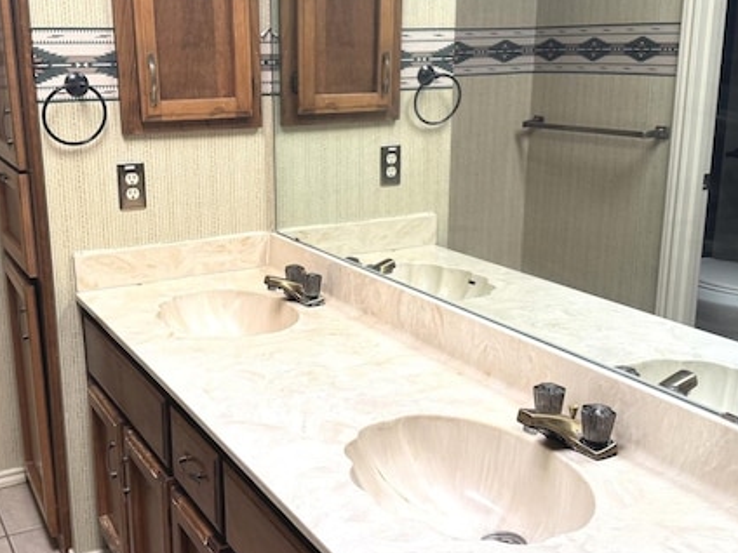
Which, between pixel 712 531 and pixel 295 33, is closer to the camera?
pixel 712 531

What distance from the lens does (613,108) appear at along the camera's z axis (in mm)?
1471

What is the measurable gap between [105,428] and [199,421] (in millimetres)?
849

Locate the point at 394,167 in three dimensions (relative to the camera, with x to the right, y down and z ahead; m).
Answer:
(0.06, -0.27, 2.17)

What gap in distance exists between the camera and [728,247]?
1.30m

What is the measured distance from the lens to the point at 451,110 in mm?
1907

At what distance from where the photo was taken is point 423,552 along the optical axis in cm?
109

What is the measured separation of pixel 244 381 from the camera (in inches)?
65.1

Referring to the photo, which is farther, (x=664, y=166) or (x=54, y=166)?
(x=54, y=166)

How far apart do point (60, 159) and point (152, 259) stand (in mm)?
368

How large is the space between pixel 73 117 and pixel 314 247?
2.34 ft

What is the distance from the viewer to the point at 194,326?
2275mm

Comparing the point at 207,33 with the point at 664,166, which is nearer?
the point at 664,166

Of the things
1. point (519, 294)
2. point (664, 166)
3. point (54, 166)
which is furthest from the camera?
point (54, 166)

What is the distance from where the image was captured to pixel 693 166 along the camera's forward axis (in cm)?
134

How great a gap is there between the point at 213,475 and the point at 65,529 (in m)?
1.19

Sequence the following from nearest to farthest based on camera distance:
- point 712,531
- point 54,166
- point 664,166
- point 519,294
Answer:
point 712,531 → point 664,166 → point 519,294 → point 54,166

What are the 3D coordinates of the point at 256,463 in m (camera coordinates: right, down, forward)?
(-0.17, 0.29, 1.33)

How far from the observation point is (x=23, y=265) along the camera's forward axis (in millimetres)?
2312

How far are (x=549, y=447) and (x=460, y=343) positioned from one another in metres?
0.41

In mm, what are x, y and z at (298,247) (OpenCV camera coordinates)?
(-196, -80, 2383)

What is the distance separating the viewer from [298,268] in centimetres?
223

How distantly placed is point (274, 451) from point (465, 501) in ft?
1.11
